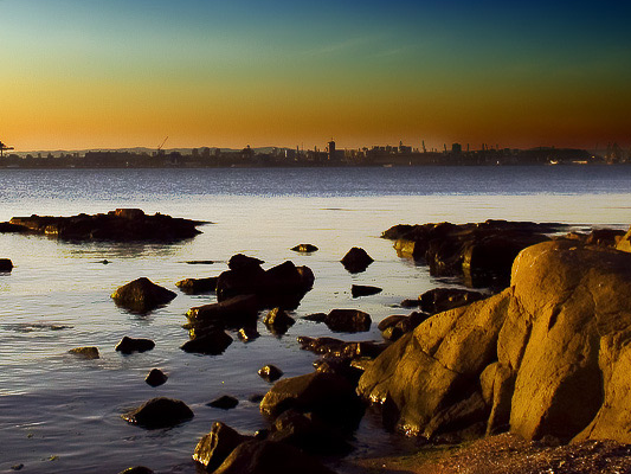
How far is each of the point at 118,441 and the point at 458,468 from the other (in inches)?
264

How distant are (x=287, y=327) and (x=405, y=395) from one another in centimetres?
1067

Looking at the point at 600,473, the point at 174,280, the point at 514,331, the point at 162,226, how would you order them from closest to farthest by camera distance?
the point at 600,473 → the point at 514,331 → the point at 174,280 → the point at 162,226

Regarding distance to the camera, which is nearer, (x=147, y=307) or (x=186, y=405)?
(x=186, y=405)

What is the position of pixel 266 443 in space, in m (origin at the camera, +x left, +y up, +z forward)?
(0.81, -3.43, 13.08)

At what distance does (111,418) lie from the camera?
56.0ft

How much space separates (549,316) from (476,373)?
7.05 feet

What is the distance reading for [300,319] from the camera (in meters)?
29.1

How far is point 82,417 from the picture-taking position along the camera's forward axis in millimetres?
17121

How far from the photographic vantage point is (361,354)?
21276 mm

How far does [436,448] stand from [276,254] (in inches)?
1401

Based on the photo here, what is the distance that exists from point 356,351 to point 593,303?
831cm

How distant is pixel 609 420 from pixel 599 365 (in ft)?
3.82

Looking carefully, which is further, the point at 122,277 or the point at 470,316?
the point at 122,277

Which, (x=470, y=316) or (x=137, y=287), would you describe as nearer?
(x=470, y=316)

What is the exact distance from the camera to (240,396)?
18993 millimetres

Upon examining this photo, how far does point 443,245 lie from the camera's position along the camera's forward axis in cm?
4619

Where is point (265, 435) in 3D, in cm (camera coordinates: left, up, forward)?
(100, -397, 1579)

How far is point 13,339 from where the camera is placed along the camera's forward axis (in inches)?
988

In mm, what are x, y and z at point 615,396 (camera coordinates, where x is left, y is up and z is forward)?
(-5042, -2682, 13319)

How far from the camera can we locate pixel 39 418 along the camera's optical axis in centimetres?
1704

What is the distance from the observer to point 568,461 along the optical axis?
12161 mm

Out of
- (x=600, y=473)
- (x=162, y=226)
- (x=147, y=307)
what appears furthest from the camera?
(x=162, y=226)
